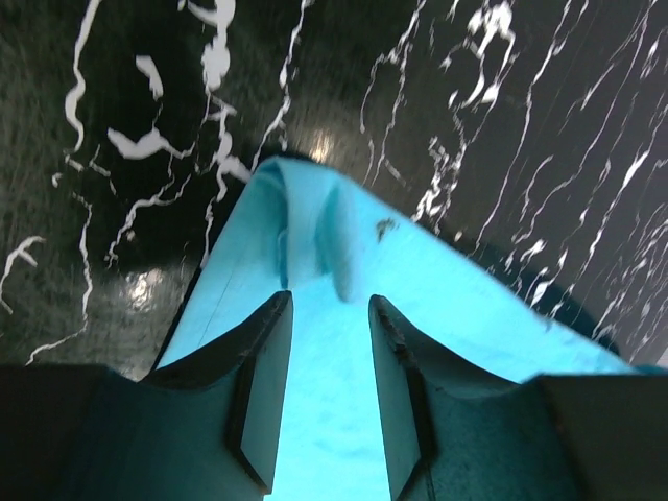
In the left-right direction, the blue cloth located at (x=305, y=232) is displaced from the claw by 1.0 centimetres left.
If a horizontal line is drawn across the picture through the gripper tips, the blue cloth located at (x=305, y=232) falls above it.
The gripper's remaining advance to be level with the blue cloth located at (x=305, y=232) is 2.9 centimetres.
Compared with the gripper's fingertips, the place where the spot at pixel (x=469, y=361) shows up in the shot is lower.
